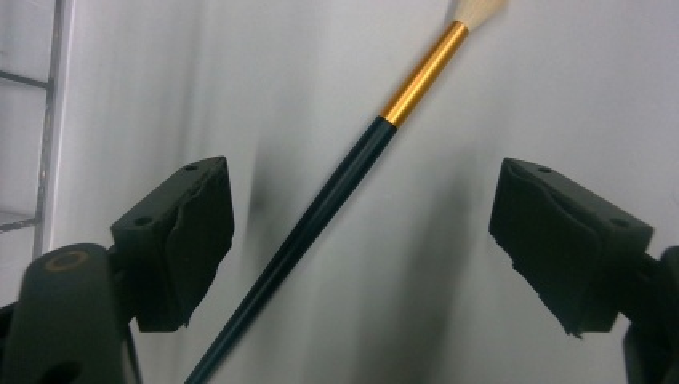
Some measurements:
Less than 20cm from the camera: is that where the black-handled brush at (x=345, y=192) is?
Yes
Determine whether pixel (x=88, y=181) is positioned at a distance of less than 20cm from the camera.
Yes
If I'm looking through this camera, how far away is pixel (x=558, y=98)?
10.8cm
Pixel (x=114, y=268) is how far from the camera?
6.4cm
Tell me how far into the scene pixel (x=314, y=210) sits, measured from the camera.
10.8cm
